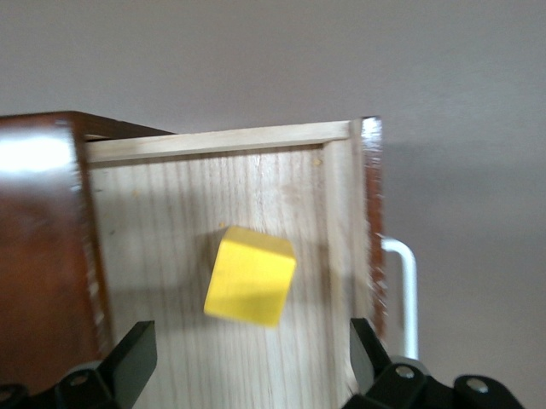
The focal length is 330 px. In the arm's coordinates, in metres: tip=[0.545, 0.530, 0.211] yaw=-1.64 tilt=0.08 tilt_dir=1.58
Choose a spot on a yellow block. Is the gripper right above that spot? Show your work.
Yellow block: at (254, 266)
Where the gripper would land: (263, 290)
Error right in the image ~ -0.005 m
Error up in the image ~ 0.016 m
Image right, in the arm's axes = (cos(yaw), sin(yaw)) = (cos(-1.64), sin(-1.64)) = (-0.069, -0.998)
Image up, in the arm's axes = (-sin(yaw), cos(yaw)) = (0.998, -0.069)
Move = error right * image right + error up * image up = -0.005 * (-0.069, -0.998) + 0.016 * (0.998, -0.069) = (0.016, 0.004) m
New position = tip + move = (0.545, 0.530) + (0.016, 0.004) = (0.561, 0.534) m
Length of the move = sqrt(0.016**2 + 0.004**2) = 0.016 m
Lined up (within 0.02 m)? 0.016 < 0.02, so yes
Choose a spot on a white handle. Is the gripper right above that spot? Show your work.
White handle: at (410, 336)
Where the gripper would land: (263, 290)
Error right in the image ~ 0.103 m
Error up in the image ~ -0.043 m
Image right, in the arm's axes = (cos(yaw), sin(yaw)) = (cos(-1.64), sin(-1.64)) = (-0.069, -0.998)
Image up, in the arm's axes = (-sin(yaw), cos(yaw)) = (0.998, -0.069)
Move = error right * image right + error up * image up = 0.103 * (-0.069, -0.998) + (-0.043) * (0.998, -0.069) = (-0.050, -0.100) m
New position = tip + move = (0.545, 0.530) + (-0.050, -0.100) = (0.495, 0.430) m
Length of the move = sqrt((-0.050)**2 + (-0.100)**2) = 0.112 m
Lined up (within 0.02 m)? 0.112 >= 0.02, so no
